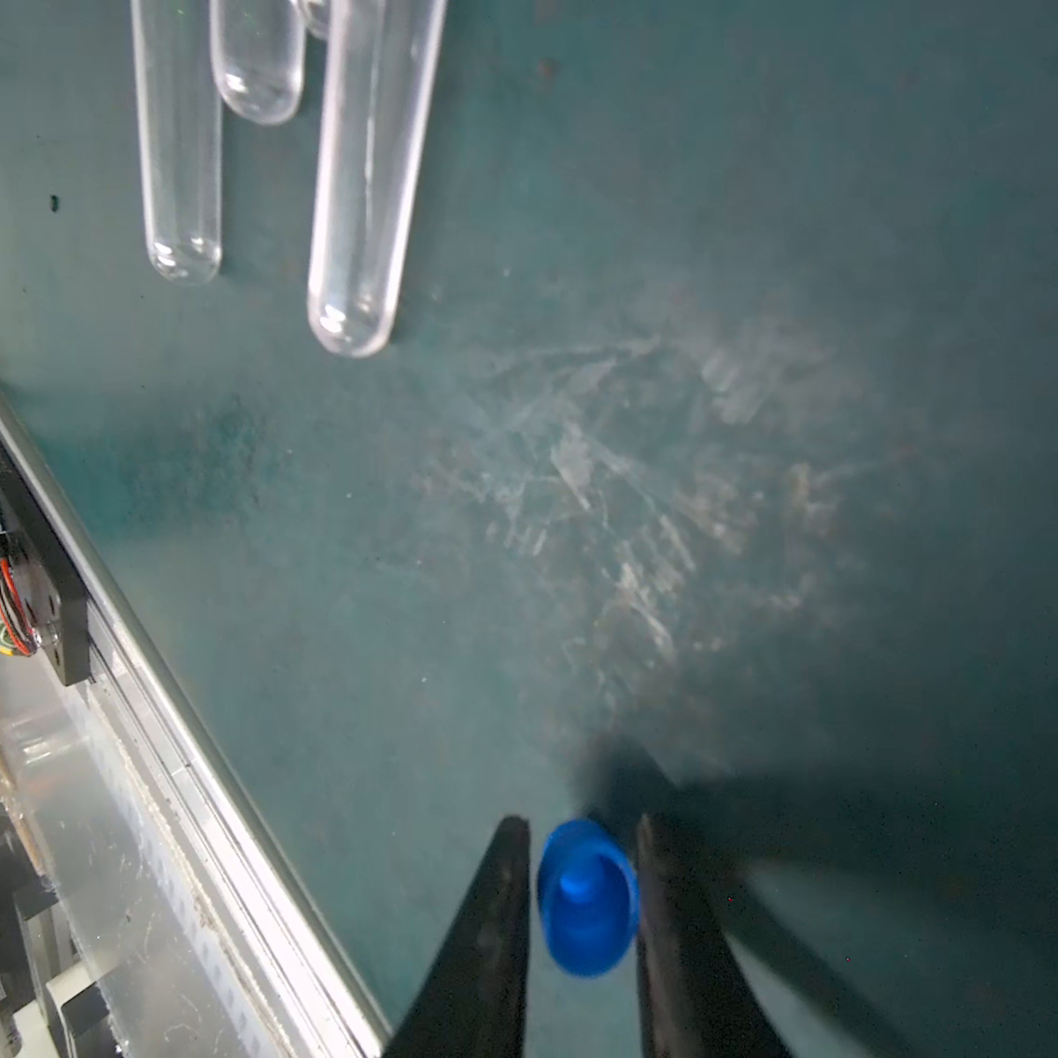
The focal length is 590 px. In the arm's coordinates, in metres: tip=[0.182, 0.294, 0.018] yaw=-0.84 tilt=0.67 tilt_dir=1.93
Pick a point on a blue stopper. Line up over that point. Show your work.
Blue stopper: pixel (586, 879)
Spot straight below the gripper: (576, 854)
Offset right in the image ~ 0.006 m
Offset up in the image ~ 0.002 m
Image right, in the arm's axes = (cos(yaw), sin(yaw)) = (cos(-0.84), sin(-0.84)) = (0.667, -0.745)
Image up, in the arm's axes = (-sin(yaw), cos(yaw)) = (0.745, 0.667)
Move = offset right * image right + offset up * image up = 0.006 * (0.667, -0.745) + 0.002 * (0.745, 0.667) = (0.005, -0.003) m
Goal = tip + move = (0.182, 0.294) + (0.005, -0.003) = (0.187, 0.291) m
Length of the move = sqrt(0.005**2 + (-0.003)**2) = 0.006 m
Lined up already (within 0.02 m)? 0.006 < 0.02, so yes
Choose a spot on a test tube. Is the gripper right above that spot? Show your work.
Test tube: pixel (346, 310)
Spot straight below the gripper: (576, 854)
Offset right in the image ~ -0.053 m
Offset up in the image ~ 0.080 m
Image right, in the arm's axes = (cos(yaw), sin(yaw)) = (cos(-0.84), sin(-0.84)) = (0.667, -0.745)
Image up, in the arm's axes = (-sin(yaw), cos(yaw)) = (0.745, 0.667)
Move = offset right * image right + offset up * image up = -0.053 * (0.667, -0.745) + 0.080 * (0.745, 0.667) = (0.024, 0.093) m
Goal = tip + move = (0.182, 0.294) + (0.024, 0.093) = (0.206, 0.387) m
Length of the move = sqrt(0.024**2 + 0.093**2) = 0.096 m
Lined up (within 0.02 m)? 0.096 >= 0.02, so no
